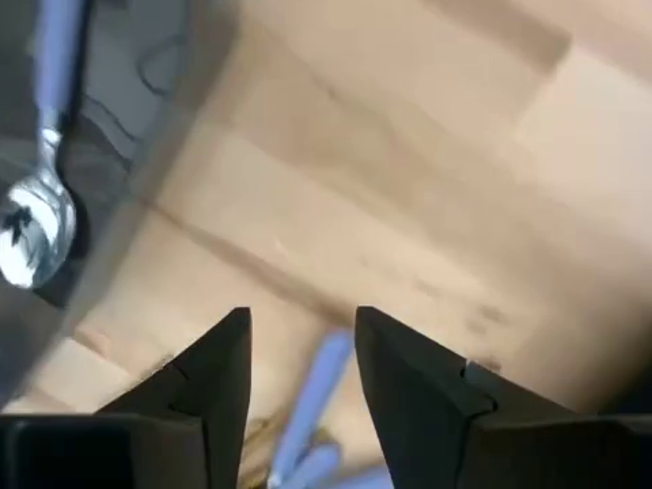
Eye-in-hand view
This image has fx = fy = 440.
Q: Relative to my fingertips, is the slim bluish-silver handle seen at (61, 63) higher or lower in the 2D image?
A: The slim bluish-silver handle seen at (61, 63) is higher in the 2D image.
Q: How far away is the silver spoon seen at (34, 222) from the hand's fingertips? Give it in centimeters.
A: 15.5 cm from the fingertips.
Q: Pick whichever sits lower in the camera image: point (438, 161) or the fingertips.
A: The fingertips are lower in the camera image.
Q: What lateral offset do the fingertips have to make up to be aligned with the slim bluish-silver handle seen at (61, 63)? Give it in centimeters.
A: For the slim bluish-silver handle seen at (61, 63): 9.9 cm to the left.
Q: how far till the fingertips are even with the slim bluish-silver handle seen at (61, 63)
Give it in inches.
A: 4.2 in from the fingertips.
